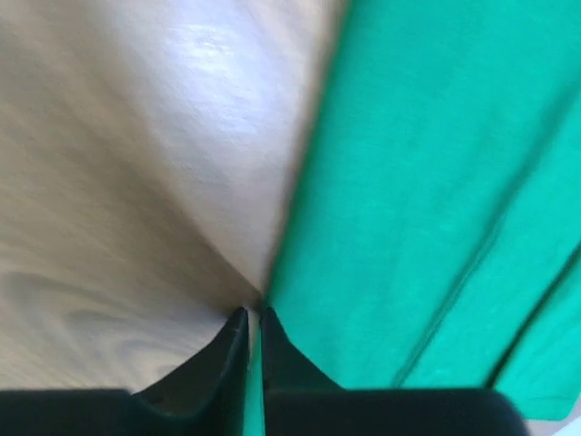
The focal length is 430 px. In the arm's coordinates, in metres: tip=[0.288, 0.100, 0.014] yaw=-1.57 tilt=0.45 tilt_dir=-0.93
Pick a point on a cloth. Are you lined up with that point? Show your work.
Cloth: at (447, 257)
Spot straight below the gripper: (250, 311)
Offset right in the picture ≈ 0.083 m
Offset up in the picture ≈ 0.004 m
Picture right, in the arm's axes = (cos(yaw), sin(yaw)) = (cos(-1.57), sin(-1.57)) = (0.001, -1.000)
Picture up, in the arm's axes = (-sin(yaw), cos(yaw)) = (1.000, 0.001)
Move = offset right * picture right + offset up * picture up = 0.083 * (0.001, -1.000) + 0.004 * (1.000, 0.001) = (0.004, -0.083) m
Goal = tip + move = (0.288, 0.100) + (0.004, -0.083) = (0.292, 0.017) m
Length of the move = sqrt(0.004^2 + (-0.083)^2) = 0.083 m
Lined up (within 0.02 m)? 0.083 >= 0.02, so no
